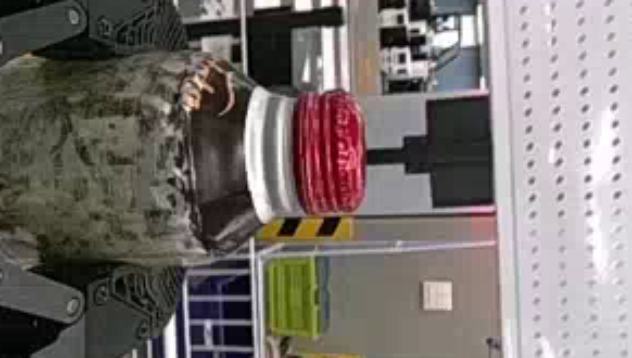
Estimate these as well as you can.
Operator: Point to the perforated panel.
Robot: x=604, y=163
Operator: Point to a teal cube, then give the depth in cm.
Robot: I don't see any teal cube in this image.
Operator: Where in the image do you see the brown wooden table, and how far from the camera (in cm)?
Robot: The camera can't see the brown wooden table from here.
